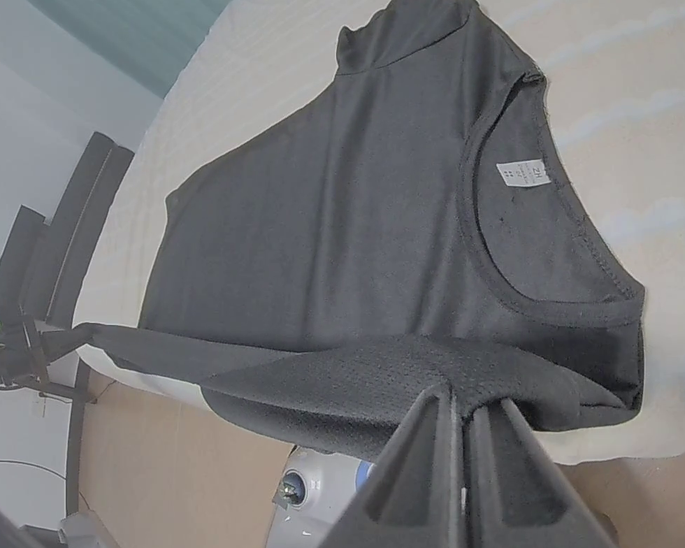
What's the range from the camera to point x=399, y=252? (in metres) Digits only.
0.25
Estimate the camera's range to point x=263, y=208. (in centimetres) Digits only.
41
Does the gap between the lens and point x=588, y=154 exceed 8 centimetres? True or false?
True.
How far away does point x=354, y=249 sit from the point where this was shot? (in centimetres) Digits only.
29
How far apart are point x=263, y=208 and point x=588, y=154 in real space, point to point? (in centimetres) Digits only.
33
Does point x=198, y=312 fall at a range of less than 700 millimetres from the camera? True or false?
True.
